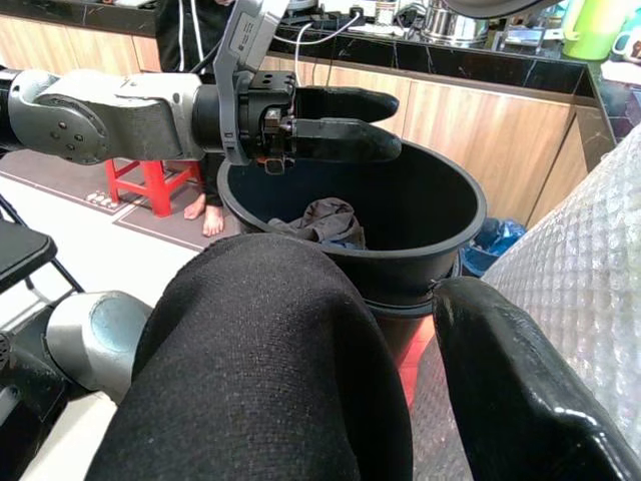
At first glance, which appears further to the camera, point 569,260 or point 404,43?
point 404,43

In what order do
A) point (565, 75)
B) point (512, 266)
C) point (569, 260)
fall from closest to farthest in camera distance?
point (569, 260), point (512, 266), point (565, 75)

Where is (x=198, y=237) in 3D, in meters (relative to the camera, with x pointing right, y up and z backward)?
(-0.437, 0.021, -1.458)

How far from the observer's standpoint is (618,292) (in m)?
0.16

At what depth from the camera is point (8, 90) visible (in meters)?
0.25

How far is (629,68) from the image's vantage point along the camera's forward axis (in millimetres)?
1008

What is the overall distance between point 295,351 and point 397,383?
0.04 metres

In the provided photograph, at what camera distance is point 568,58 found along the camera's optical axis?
1062mm

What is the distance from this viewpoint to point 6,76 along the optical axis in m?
0.26

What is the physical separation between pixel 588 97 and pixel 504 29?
1.167 feet

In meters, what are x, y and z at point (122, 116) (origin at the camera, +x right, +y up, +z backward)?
(-0.126, 0.082, -0.256)

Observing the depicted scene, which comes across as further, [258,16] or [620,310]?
[258,16]

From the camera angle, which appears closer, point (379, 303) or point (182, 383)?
point (182, 383)

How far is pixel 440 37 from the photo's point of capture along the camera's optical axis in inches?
45.51

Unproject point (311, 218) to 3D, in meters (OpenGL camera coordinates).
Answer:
(-0.011, 0.037, -0.612)

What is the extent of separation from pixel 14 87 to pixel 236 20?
0.491 feet

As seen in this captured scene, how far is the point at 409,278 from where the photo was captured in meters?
0.37

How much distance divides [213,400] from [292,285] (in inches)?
1.59

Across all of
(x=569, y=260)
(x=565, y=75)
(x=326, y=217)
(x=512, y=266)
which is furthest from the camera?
(x=565, y=75)

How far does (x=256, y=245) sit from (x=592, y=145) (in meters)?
0.93

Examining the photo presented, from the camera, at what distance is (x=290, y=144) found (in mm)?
266

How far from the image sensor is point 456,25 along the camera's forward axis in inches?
44.34

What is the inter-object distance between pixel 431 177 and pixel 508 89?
2.572 ft
